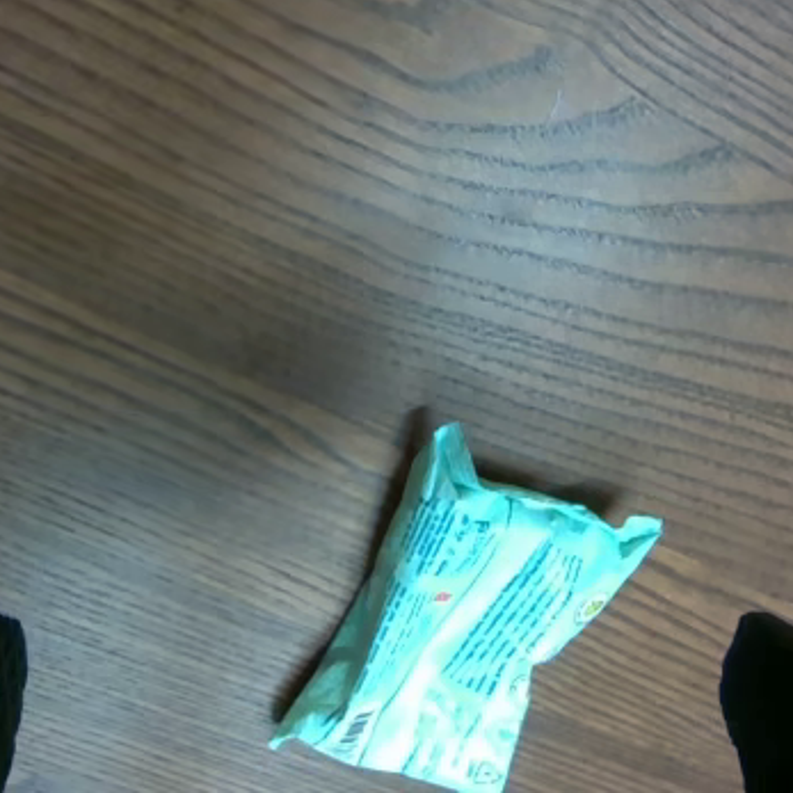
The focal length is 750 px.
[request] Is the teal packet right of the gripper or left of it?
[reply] Right.
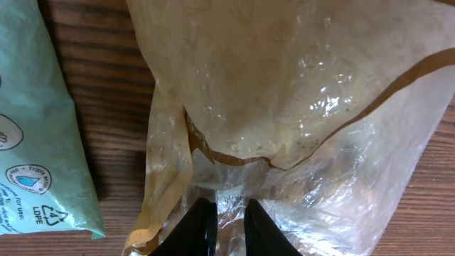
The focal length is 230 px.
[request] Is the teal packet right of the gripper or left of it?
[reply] Left.
